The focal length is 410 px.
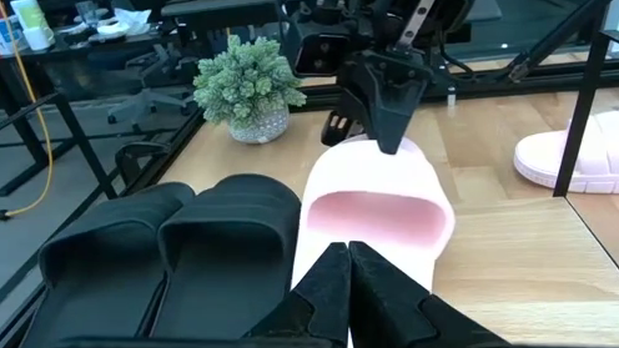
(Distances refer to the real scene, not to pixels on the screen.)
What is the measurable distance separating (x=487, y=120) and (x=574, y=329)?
0.389 meters

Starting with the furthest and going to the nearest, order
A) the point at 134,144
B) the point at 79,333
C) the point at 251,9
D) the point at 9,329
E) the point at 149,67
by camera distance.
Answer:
the point at 149,67, the point at 251,9, the point at 134,144, the point at 9,329, the point at 79,333

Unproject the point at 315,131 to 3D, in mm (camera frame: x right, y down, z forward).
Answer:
(9, -65, 629)

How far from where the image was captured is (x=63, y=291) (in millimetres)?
283

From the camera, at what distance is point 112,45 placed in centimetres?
188.9

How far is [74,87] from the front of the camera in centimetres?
354.0

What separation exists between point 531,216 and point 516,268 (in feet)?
0.201

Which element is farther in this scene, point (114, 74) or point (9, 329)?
point (114, 74)

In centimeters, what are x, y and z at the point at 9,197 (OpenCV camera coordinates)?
(-184.2, 14.6, 246.0)

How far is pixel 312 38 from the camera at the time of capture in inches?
13.49

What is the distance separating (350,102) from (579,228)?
213mm

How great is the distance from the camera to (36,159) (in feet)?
9.087

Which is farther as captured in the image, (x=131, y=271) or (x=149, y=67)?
(x=149, y=67)

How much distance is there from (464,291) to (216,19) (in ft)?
3.055

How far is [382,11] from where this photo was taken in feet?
1.024

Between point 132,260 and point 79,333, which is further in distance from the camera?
point 132,260

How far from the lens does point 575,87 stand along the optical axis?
2.055 ft

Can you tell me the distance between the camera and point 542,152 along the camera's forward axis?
0.441 m

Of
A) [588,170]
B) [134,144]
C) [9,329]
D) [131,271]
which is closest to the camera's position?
[131,271]

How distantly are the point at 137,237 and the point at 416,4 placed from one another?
0.271 m

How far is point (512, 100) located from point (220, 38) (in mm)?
753

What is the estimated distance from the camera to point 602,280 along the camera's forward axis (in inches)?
10.72

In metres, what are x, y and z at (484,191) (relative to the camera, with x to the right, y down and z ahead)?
(0.192, 0.019, 0.441)
